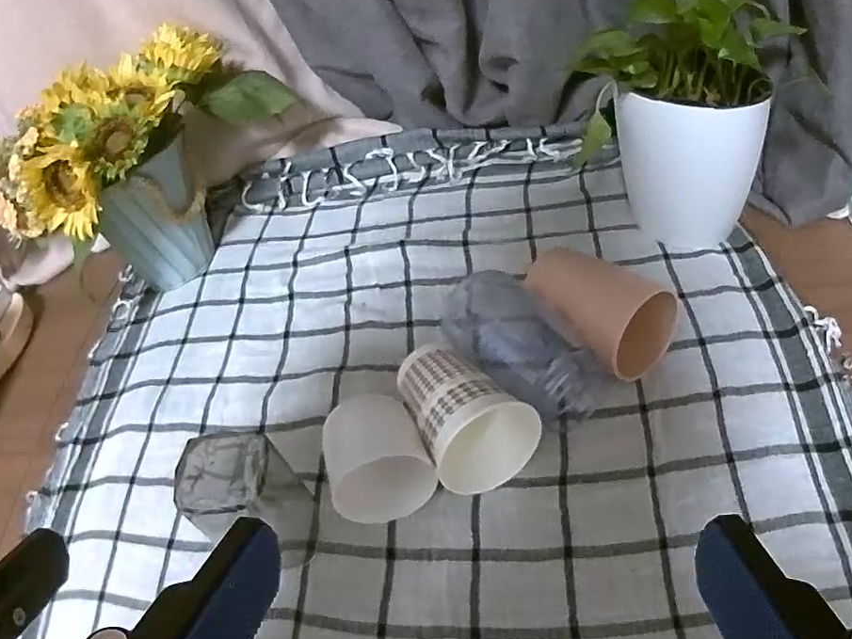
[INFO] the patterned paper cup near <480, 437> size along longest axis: 10.1cm.
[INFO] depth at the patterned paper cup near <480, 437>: 34.8cm.
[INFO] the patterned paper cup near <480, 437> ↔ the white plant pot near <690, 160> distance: 28.1cm.
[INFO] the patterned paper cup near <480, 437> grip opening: 6.1cm.
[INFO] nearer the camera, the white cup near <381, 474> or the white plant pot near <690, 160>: The white cup.
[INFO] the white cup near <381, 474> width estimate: 6.3cm.
